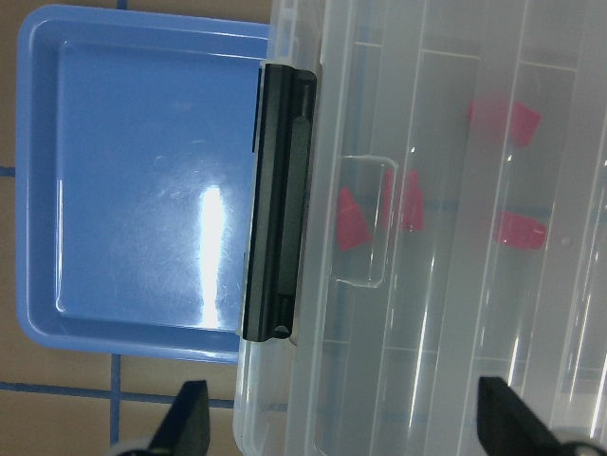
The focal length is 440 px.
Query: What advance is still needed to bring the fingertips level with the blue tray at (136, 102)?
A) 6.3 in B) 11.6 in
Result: B
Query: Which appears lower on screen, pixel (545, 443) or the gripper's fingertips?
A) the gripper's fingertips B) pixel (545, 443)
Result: B
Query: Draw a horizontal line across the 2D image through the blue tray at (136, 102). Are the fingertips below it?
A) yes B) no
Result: A
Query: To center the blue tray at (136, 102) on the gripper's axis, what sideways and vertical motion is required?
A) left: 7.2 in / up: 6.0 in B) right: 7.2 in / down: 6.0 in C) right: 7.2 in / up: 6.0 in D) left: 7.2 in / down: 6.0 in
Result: A
